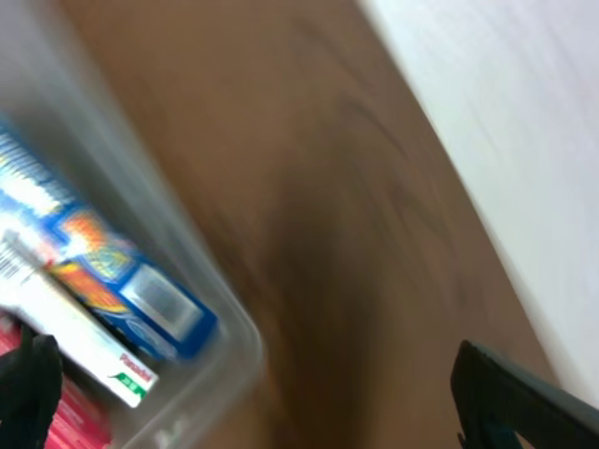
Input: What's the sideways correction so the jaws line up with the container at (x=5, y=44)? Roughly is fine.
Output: Left: 18 centimeters
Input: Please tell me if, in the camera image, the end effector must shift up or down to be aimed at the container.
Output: Up
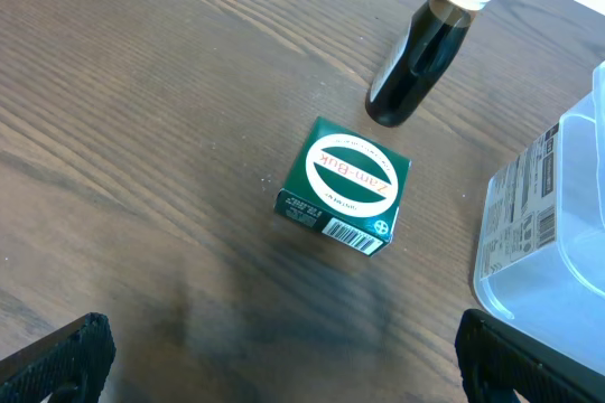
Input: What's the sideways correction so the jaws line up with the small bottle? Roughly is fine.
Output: Right: 9 centimeters
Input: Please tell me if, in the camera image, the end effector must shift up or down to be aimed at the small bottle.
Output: Up
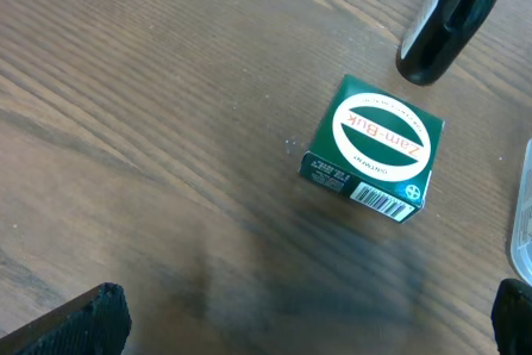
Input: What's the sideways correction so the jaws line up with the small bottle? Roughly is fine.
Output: Right: 9 centimeters
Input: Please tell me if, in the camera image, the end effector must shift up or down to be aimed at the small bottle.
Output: Up
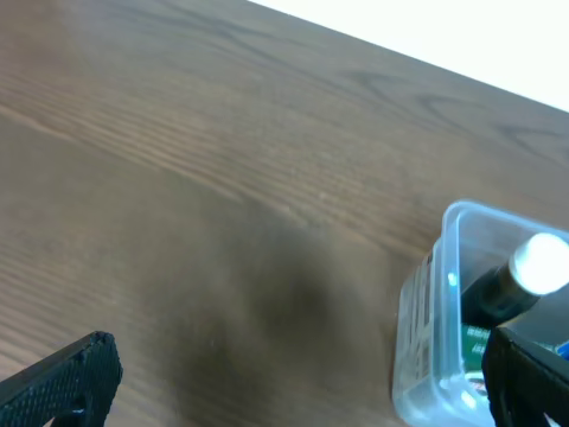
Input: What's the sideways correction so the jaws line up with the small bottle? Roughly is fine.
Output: Right: 14 centimeters
